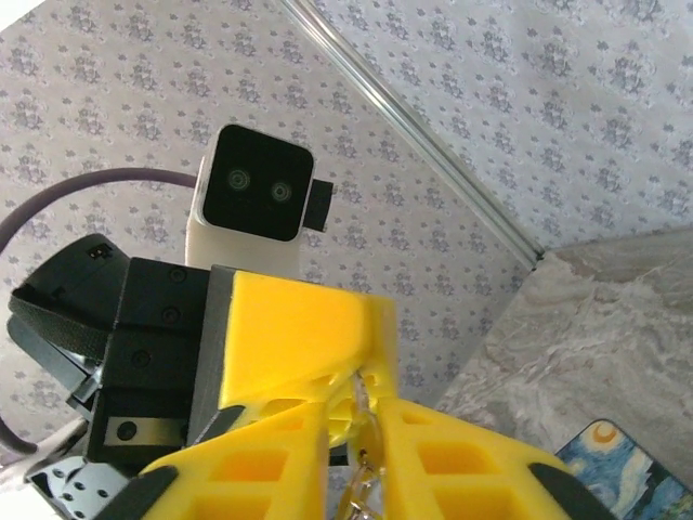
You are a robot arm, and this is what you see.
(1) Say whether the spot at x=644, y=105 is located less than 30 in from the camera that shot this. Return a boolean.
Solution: true
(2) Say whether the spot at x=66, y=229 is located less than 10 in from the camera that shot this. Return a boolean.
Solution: false
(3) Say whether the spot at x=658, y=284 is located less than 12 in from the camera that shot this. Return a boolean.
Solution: false
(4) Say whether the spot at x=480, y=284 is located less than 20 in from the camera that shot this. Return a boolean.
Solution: false
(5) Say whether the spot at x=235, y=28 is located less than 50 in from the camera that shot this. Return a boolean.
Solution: true
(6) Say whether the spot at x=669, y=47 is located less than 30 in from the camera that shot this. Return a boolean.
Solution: true
